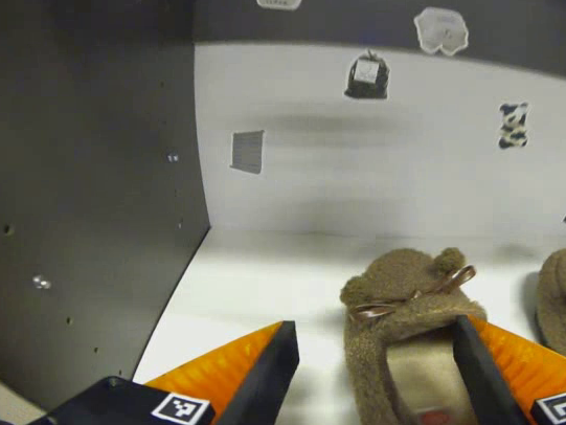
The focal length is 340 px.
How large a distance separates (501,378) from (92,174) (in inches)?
8.62

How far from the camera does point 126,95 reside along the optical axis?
188 mm

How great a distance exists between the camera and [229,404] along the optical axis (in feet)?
0.297

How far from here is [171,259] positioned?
27.7 cm

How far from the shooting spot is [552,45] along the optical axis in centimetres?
19.5

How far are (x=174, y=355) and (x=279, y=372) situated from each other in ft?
0.416

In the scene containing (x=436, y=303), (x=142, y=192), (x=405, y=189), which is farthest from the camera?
(x=405, y=189)

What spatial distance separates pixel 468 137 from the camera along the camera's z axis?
10.64 inches

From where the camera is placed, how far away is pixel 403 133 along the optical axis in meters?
0.280

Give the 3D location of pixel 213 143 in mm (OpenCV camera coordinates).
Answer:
(-69, -73, 316)

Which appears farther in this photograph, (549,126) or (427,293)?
(549,126)

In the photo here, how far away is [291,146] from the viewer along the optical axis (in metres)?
0.305

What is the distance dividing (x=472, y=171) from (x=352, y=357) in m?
0.235

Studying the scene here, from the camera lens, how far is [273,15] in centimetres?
23.5

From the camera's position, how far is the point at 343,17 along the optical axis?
227mm

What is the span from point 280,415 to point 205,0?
0.359 meters

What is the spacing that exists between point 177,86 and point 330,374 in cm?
27.2

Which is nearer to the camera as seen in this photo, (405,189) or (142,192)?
(142,192)

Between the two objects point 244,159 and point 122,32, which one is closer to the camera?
point 122,32

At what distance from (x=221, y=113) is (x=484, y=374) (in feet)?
0.968

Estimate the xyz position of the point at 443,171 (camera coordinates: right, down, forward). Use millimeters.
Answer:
(154, -44, 296)

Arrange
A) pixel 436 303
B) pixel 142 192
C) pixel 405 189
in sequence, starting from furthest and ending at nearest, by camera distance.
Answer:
pixel 405 189
pixel 142 192
pixel 436 303

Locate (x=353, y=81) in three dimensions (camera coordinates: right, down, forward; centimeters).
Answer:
(5.5, -12.6, 25.9)
